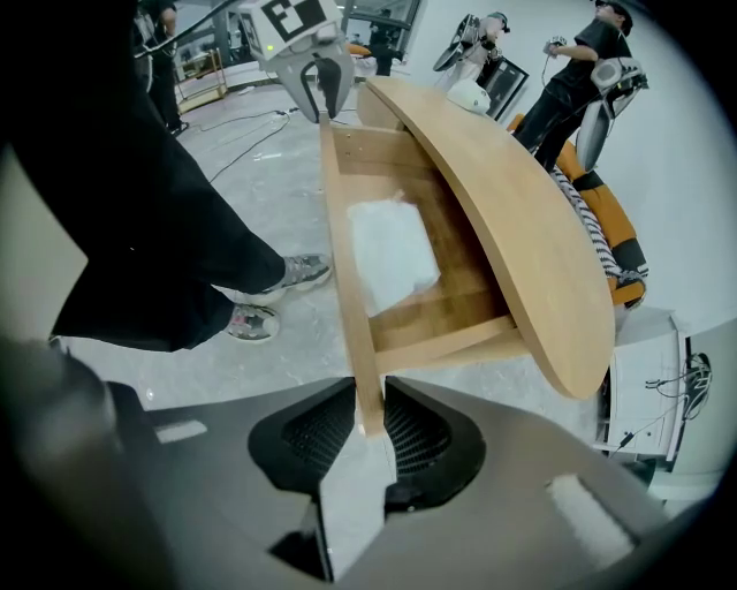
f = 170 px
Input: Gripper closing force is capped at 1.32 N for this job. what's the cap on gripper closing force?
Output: The closing force is capped at 1.32 N.
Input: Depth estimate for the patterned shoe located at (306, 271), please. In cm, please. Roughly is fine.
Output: About 49 centimetres.
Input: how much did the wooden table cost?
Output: Can't tell the table's price from a photo.
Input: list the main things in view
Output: wooden table, open drawer, white item, grippers, people, shoes, cables
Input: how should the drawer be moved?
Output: grip the front panel, slide it straight and slowly
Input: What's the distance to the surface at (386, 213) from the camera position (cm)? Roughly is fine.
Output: Roughly 17 centimetres.
